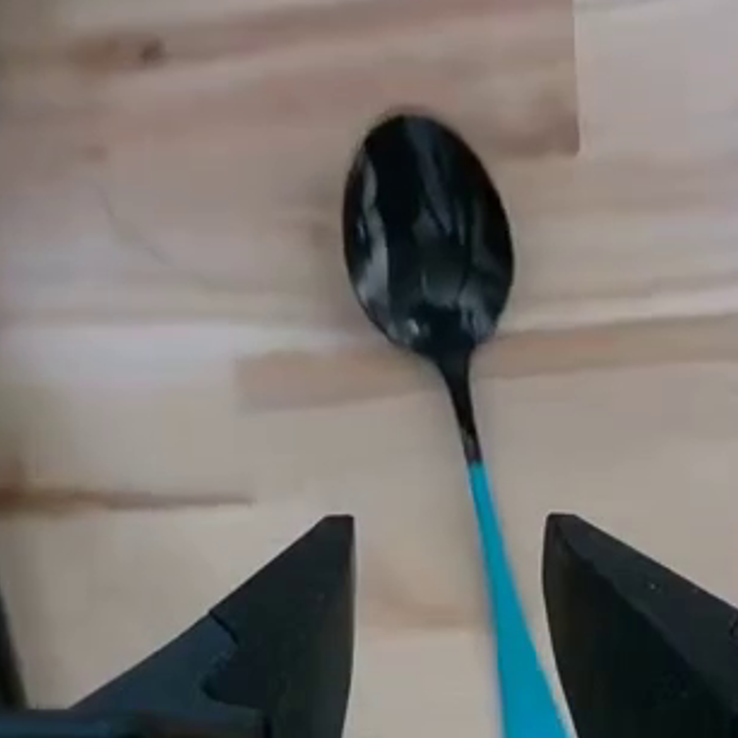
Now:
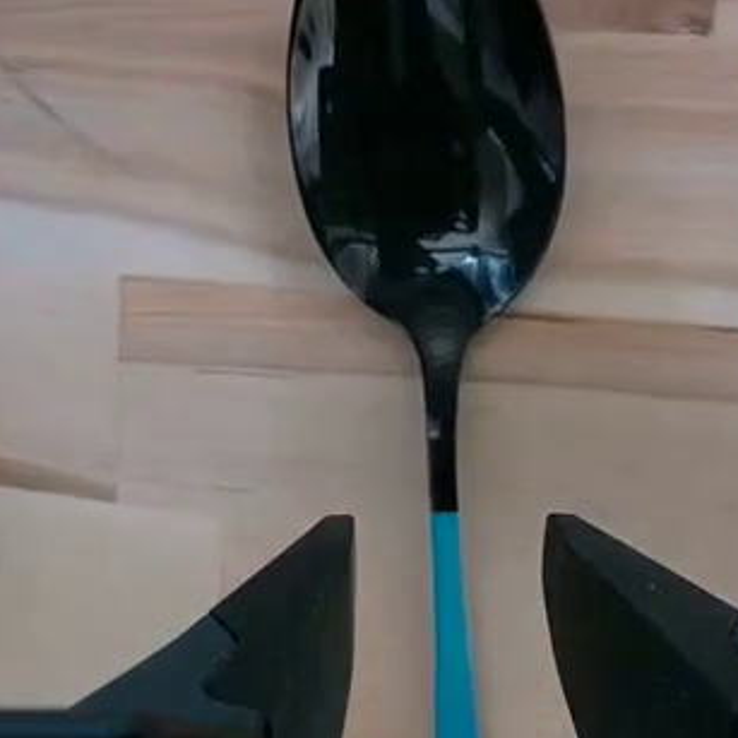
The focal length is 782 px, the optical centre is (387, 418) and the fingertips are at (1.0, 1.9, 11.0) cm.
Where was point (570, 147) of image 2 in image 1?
[512, 232]
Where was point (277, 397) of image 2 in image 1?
[352, 416]
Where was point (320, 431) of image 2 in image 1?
[384, 432]
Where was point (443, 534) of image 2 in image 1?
[476, 478]
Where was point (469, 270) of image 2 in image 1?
[461, 315]
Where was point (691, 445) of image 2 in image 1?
[611, 395]
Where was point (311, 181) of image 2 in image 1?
[364, 275]
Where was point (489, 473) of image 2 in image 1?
[498, 435]
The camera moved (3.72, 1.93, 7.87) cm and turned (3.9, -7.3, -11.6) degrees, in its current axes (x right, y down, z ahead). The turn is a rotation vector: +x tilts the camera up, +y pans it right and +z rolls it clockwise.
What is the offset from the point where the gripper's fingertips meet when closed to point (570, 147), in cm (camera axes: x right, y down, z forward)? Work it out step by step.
Same point in image 1: (512, 232)
Lens distortion: small
Corrected for the turn = (512, 232) rotated by (-3.9, 7.3, 11.6) degrees = (645, 322)
Disparity in y = 322 - 147 = 175 px
Pixels from centre = 322 - 418 = -96 px
Depth = (focal length × move down - pixels from centre × move ahead) / disparity = (782 × 1.93 - (-96) × 7.87) / 175 = (1509.26 - (-755.52)) / 175 = 2264.78 / 175 = 12.9 cm
Right of the camera = (x - centre x) × depth / focal length = (570 - 387) × 12.9 / 782 = 3.0 cm
Down from the camera = (y - centre y) × depth / focal length = (147 - 418) × 12.9 / 782 = -4.5 cm
From the fingertips = (right, down, depth) - fingertips = (3.0, -4.5, 12.9) - (1.0, 1.9, 11.0) = (2.0, -6.4, 1.9) cm
Would closing now pinch that exact spot? no
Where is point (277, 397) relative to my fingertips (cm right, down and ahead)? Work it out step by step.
Same point in image 1: (352, 416)
Lens distortion: small
Corrected for the turn = (352, 416) rotated by (-3.9, 7.3, 11.6) degrees = (447, 472)
Disparity in x = 447 - 277 = 170 px
Pixels from centre = 447 - 387 = 60 px
Depth = (focal length × move right - pixels from centre × move ahead) / disparity = (782 × 3.72 - 60 × 7.87) / 170 = (2909.04 - 472.2) / 170 = 2436.84 / 170 = 14.3 cm
Right of the camera = (x - centre x) × depth / focal length = (277 - 387) × 14.3 / 782 = -2.0 cm
Down from the camera = (y - centre y) × depth / focal length = (397 - 418) × 14.3 / 782 = -0.4 cm
From the fingertips = (right, down, depth) - fingertips = (-2.0, -0.4, 14.3) - (1.0, 1.9, 11.0) = (-3.0, -2.3, 3.3) cm
Would closing now pinch that exact spot? no
